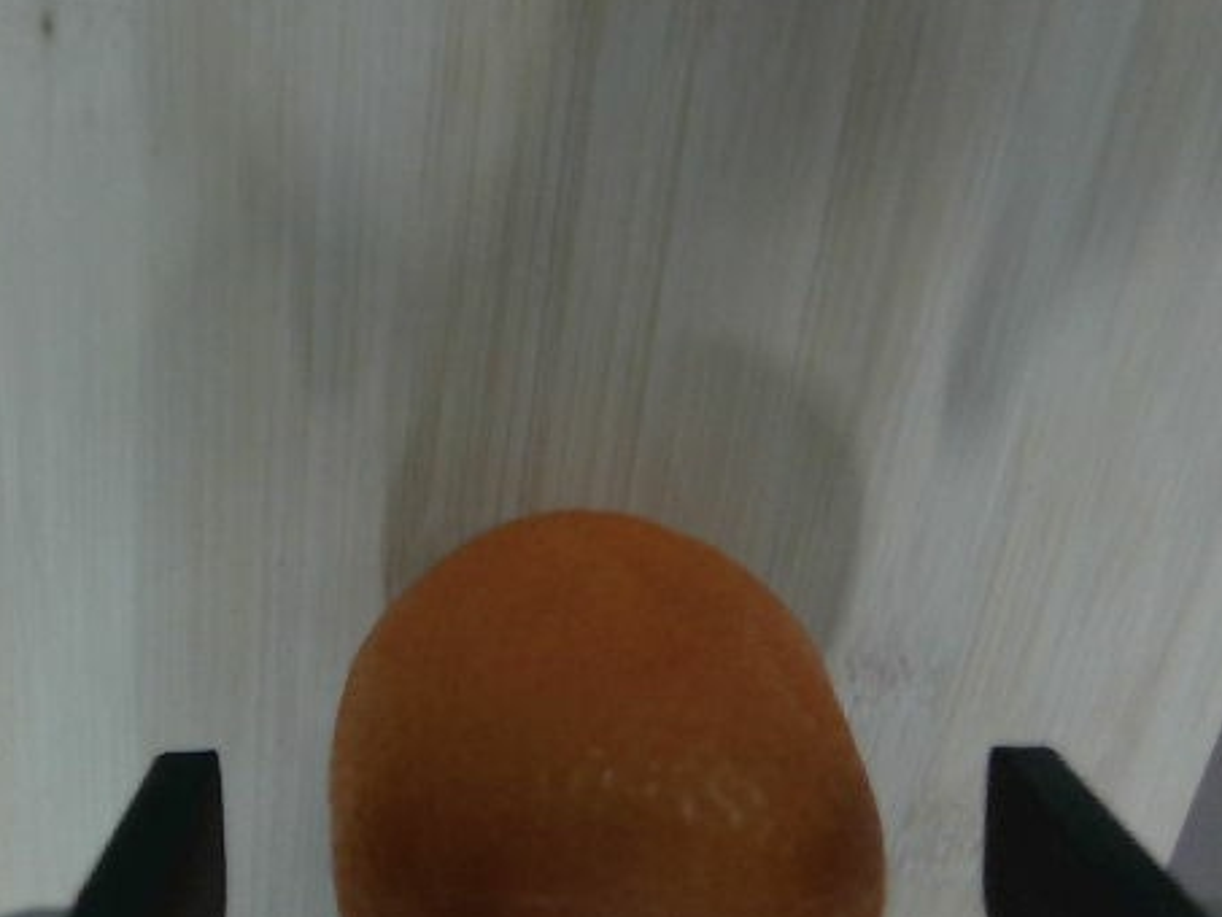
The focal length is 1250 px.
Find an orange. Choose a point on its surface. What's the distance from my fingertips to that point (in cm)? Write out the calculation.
Where the fingertips would meet: pixel (592, 781), depth: about 16.0 cm
Orange: pixel (600, 775), depth: about 13.9 cm
Ahead = object depth - fingertip depth = 13.9 - 16.0 = -2.1 cm
Right of the fingertips: about -0.1 cm
Down from the fingertips: about -0.9 cm
Straight-line distance = sqrt(ahead^2 + right^2 + down^2) = sqrt((-2.1)^2 + (-0.1)^2 + (-0.9)^2) = 2.3 cm
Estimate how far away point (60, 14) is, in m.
0.154
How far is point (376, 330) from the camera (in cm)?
17.3
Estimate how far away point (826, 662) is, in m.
0.202
